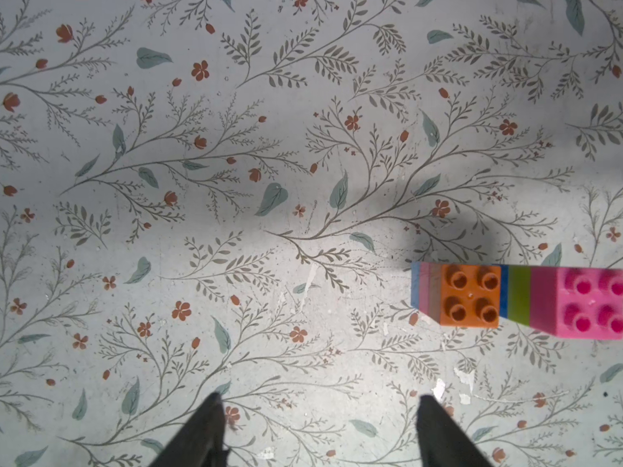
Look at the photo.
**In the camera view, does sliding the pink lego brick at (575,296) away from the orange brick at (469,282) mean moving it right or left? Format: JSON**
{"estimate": "right"}

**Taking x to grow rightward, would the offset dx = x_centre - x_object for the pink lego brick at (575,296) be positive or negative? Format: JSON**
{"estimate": "negative"}

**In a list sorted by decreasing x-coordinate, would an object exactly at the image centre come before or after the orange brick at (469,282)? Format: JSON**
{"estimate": "after"}

